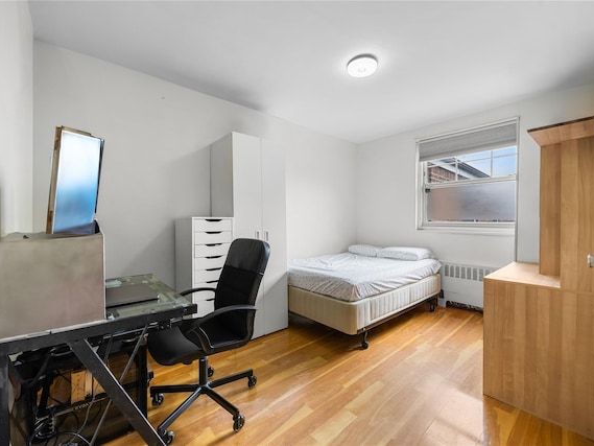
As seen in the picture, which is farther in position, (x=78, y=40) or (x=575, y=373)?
(x=78, y=40)

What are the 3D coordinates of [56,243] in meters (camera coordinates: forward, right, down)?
(0.88, -0.78, 0.07)

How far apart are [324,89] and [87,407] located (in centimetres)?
308

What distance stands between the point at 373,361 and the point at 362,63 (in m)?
2.51

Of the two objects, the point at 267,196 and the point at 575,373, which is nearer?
the point at 575,373

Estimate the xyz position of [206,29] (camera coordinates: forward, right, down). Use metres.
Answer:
(1.94, -0.65, -1.38)

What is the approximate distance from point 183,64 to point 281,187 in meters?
1.44

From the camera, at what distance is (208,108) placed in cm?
292

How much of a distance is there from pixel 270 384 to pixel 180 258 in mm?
1414

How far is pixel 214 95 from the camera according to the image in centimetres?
293

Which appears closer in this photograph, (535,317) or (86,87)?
(535,317)

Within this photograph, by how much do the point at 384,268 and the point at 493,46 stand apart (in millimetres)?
2189

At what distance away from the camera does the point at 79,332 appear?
0.92 m

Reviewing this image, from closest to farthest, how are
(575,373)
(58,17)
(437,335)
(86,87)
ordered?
1. (575,373)
2. (58,17)
3. (86,87)
4. (437,335)

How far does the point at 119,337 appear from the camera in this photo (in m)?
1.33

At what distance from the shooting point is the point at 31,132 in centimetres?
200

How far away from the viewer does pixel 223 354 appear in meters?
2.40

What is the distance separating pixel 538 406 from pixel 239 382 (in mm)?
1893

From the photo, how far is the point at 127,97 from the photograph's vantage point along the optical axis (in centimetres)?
245

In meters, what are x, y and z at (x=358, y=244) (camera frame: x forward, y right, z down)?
(4.47, 1.03, 0.36)

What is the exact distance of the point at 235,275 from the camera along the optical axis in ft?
6.19

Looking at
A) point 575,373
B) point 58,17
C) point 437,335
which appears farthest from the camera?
point 437,335

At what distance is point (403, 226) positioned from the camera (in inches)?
161
